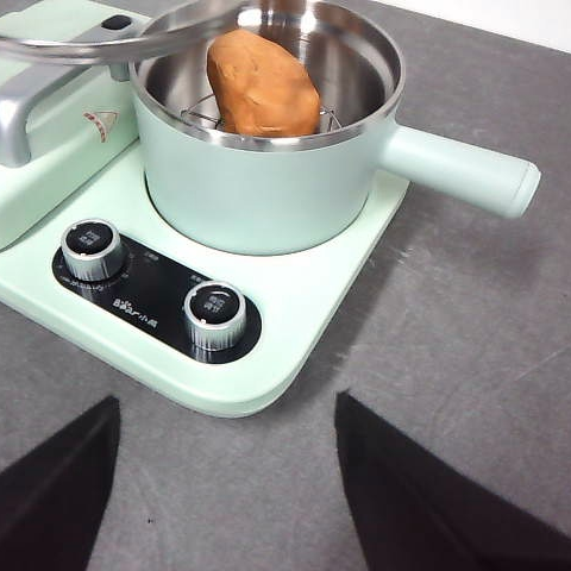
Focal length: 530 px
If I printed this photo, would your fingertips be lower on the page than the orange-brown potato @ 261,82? yes
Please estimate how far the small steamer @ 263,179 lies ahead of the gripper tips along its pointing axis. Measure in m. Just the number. 0.18
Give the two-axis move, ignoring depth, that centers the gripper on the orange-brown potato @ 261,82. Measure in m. 0.02 to the right, then 0.07 up
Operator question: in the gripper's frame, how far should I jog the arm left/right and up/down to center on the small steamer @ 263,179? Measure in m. 0.02 to the right, then 0.02 up
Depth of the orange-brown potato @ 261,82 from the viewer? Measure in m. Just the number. 0.30
